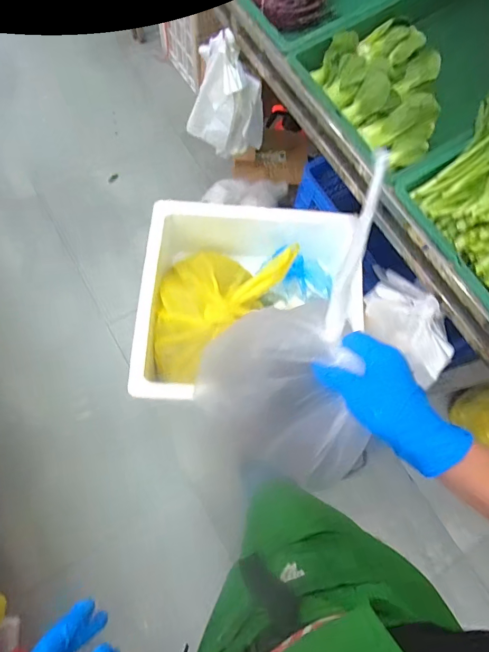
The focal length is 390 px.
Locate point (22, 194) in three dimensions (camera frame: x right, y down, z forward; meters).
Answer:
(-0.834, -0.496, 1.467)

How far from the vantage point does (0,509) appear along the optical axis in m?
1.114

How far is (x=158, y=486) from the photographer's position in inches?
45.70

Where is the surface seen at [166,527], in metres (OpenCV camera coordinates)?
(-0.227, 0.581, 1.127)

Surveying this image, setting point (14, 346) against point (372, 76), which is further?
point (14, 346)

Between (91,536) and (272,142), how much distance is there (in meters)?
1.413

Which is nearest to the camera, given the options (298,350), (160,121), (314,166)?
(298,350)

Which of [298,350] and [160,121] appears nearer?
[298,350]

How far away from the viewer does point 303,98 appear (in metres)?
0.797

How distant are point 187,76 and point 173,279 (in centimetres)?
122.3

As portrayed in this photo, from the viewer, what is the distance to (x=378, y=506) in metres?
1.186

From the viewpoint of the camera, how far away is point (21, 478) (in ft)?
3.762

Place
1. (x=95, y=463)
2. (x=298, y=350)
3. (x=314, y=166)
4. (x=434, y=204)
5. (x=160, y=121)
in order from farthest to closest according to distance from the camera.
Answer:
1. (x=160, y=121)
2. (x=95, y=463)
3. (x=314, y=166)
4. (x=434, y=204)
5. (x=298, y=350)

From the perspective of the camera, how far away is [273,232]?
986 millimetres

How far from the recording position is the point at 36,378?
4.095 ft

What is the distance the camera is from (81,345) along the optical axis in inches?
50.46

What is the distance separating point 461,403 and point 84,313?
48.23 inches

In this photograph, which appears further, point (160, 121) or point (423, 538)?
point (160, 121)

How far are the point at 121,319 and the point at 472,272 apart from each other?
101.9 cm

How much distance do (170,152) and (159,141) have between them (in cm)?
6.9

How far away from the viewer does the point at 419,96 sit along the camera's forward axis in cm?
70.1

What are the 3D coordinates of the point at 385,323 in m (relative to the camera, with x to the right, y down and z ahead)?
(0.284, -0.005, 0.784)

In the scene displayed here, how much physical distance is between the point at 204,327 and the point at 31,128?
1453mm
